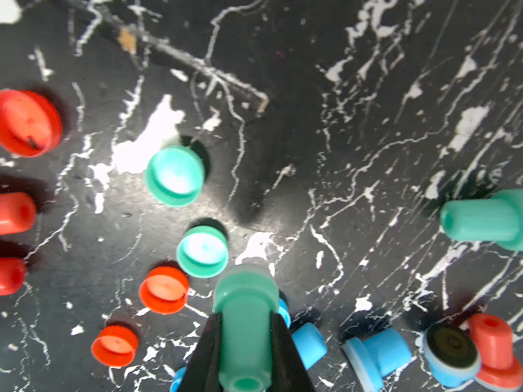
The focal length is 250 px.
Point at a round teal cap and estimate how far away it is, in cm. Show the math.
Pixel: (175, 175)
Edges: (164, 203), (185, 147)
Span in the image = √((185 − 164)² + (203 − 147)²) = 60 px
True span ≈ 2.8 cm
Depth = focal length × true span ÷ span in the image = 250 × 2.8 ÷ 60 = 11.7 cm
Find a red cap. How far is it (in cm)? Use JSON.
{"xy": [22, 118], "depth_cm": 10.9}
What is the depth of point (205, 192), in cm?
12.4
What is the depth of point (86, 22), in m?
0.10
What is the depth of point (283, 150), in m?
0.12
